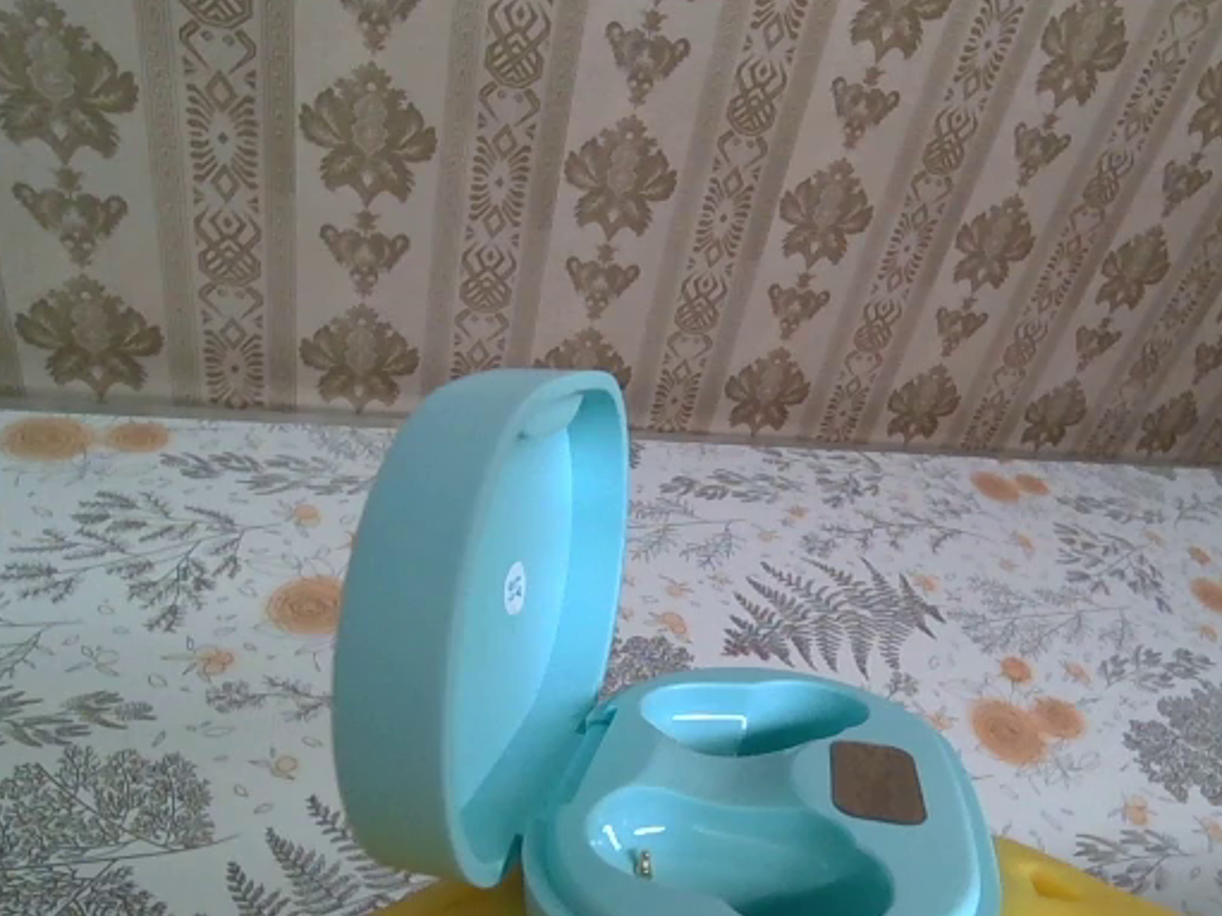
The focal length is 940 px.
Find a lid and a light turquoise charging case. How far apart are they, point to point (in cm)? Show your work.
Lid: at (448, 759), depth ≈ 6.0 cm
Light turquoise charging case: at (761, 869), depth ≈ 7.9 cm
Offset across the image ≈ 2.5 cm
Depth offset = 7.9 − 6.0 = 1.9 cm
Distance = √(offset across the image² + depth offset²) = √(2.5² + 1.9²) = 3.1 cm
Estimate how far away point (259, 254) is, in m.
0.524
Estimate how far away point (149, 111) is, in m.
0.462
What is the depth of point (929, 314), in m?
0.701
